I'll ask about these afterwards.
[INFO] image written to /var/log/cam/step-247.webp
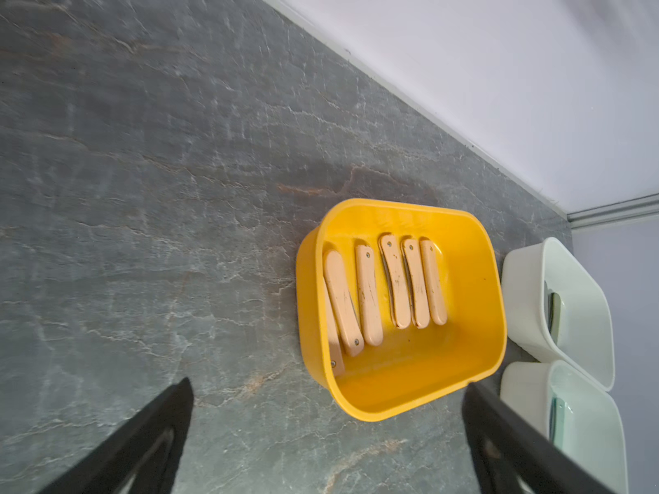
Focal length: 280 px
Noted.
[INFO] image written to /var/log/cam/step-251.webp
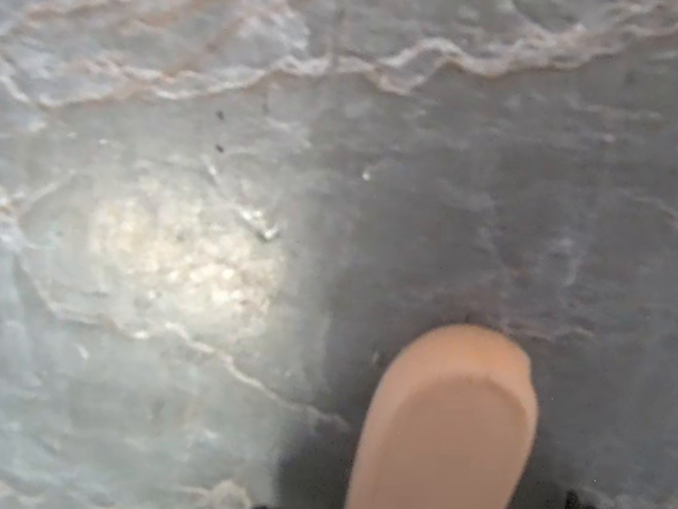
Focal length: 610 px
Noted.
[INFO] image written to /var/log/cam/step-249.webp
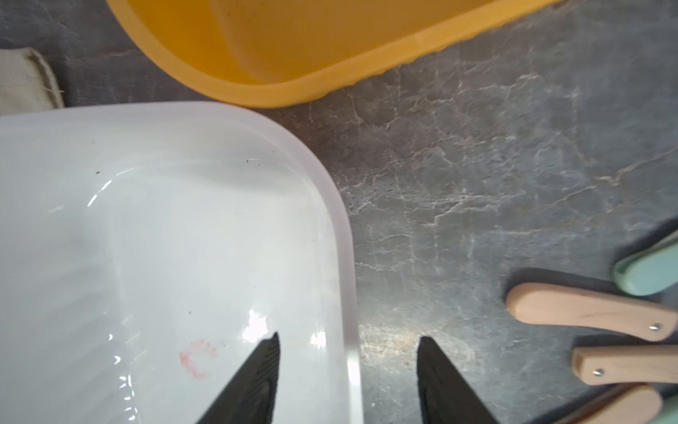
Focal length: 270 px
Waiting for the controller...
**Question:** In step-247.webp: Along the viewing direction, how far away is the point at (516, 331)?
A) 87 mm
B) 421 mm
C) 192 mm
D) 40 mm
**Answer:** B) 421 mm

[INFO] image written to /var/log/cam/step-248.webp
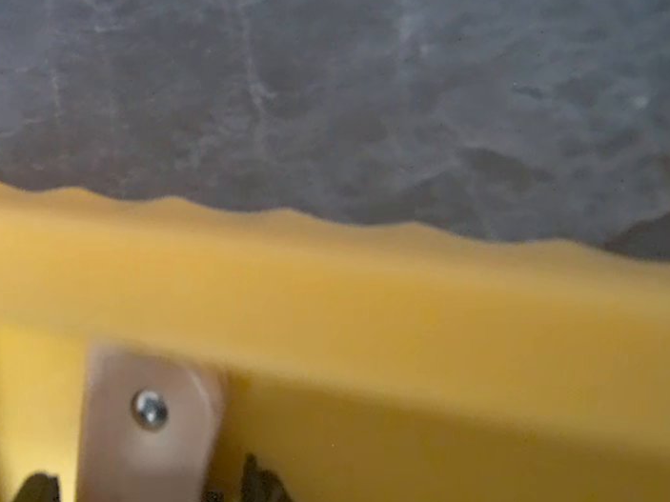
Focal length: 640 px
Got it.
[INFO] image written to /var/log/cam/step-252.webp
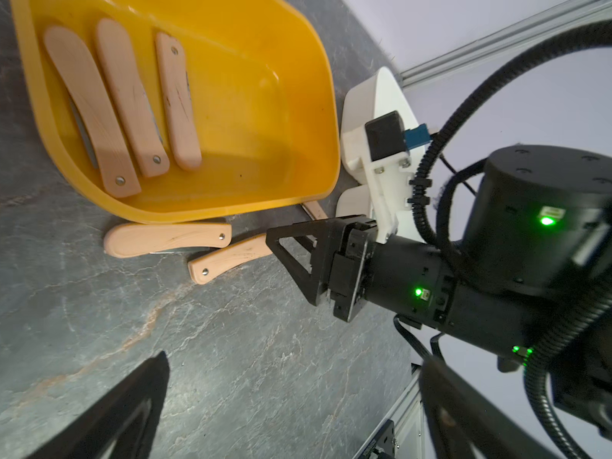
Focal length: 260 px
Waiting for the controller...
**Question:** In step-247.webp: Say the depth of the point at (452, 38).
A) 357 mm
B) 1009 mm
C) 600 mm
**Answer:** A) 357 mm

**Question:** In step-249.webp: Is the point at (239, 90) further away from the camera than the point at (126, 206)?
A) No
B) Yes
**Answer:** A) No

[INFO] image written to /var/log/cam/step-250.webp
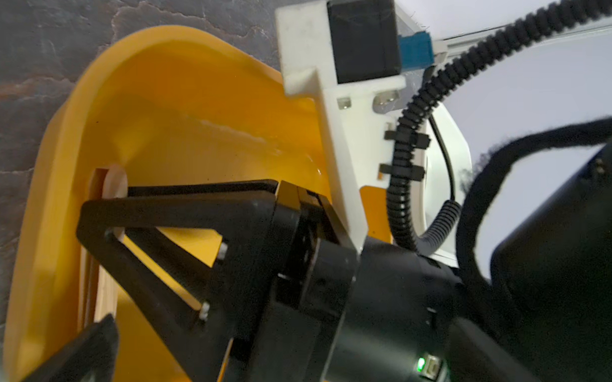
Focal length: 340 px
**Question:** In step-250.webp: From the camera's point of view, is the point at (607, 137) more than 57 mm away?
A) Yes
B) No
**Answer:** A) Yes

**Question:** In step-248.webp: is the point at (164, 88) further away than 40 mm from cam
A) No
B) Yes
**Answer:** B) Yes

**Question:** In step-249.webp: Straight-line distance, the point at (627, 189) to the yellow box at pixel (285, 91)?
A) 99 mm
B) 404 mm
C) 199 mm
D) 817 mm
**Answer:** C) 199 mm

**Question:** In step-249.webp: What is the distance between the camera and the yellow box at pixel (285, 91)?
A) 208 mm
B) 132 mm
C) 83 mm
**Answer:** C) 83 mm

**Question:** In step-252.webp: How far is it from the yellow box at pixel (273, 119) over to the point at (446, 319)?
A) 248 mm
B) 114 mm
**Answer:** A) 248 mm

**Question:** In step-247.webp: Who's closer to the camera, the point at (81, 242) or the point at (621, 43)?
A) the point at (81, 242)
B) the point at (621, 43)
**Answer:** A) the point at (81, 242)

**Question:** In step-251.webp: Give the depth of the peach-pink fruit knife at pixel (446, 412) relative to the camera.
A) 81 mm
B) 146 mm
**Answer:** A) 81 mm

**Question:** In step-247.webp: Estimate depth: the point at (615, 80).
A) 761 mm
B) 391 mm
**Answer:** B) 391 mm

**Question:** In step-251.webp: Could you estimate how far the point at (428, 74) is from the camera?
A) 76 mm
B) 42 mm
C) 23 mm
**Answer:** A) 76 mm

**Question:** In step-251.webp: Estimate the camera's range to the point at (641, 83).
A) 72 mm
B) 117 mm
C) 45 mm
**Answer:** A) 72 mm

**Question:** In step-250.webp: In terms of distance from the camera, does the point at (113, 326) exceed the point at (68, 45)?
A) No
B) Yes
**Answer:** A) No

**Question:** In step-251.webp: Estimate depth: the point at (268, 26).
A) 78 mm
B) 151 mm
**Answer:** A) 78 mm

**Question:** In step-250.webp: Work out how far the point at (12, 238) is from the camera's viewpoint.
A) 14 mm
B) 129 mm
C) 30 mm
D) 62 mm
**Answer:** B) 129 mm

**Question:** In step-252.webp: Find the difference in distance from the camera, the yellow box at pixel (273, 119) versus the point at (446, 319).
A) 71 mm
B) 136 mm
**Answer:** B) 136 mm

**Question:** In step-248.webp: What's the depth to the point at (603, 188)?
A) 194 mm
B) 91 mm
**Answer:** B) 91 mm

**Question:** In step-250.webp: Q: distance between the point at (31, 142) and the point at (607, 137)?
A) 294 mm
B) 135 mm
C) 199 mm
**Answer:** C) 199 mm

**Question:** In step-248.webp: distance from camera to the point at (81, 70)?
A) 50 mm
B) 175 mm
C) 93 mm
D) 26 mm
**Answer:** C) 93 mm

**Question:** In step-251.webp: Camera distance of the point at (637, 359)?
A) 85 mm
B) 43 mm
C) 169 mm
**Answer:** A) 85 mm

